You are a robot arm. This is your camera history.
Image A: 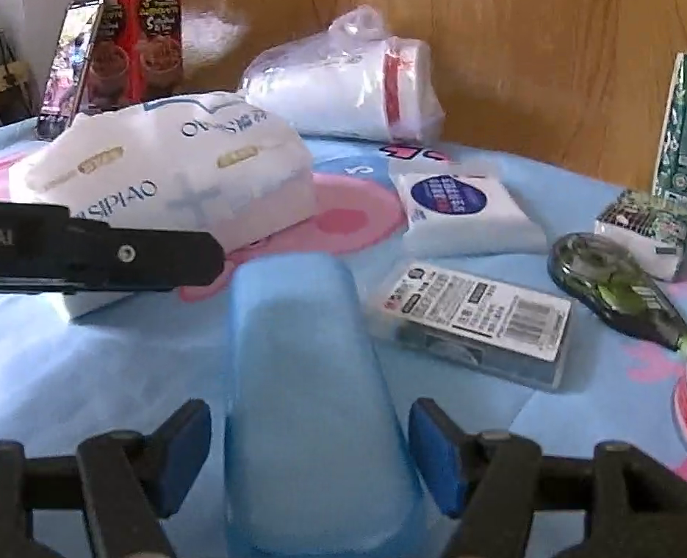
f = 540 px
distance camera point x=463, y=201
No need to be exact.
310 millimetres or so.
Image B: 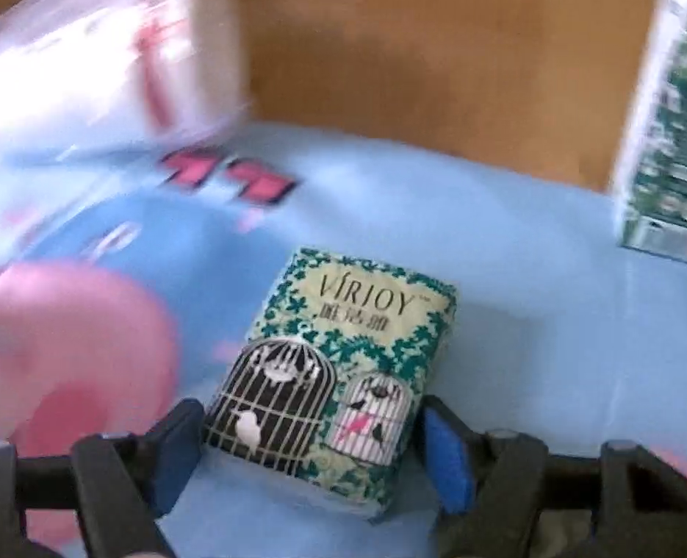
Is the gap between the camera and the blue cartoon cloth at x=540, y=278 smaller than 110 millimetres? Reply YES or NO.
NO
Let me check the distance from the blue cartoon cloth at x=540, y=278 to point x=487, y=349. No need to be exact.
approx 42 millimetres
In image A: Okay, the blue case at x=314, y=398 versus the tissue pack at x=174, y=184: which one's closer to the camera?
The blue case, by the look of it.
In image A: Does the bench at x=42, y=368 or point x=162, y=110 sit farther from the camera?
Point x=162, y=110 sits farther back.
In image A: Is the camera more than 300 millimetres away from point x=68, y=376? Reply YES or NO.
NO
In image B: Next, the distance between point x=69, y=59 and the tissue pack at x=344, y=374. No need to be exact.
Estimated: 206 millimetres.
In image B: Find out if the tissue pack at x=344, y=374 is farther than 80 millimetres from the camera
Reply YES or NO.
YES
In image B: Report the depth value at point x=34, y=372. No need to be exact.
170 millimetres from the camera.
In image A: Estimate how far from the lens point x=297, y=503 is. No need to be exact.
102 millimetres or so.
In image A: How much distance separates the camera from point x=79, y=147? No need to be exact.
It's 230 millimetres away.
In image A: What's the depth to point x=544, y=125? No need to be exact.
Looks like 450 millimetres.
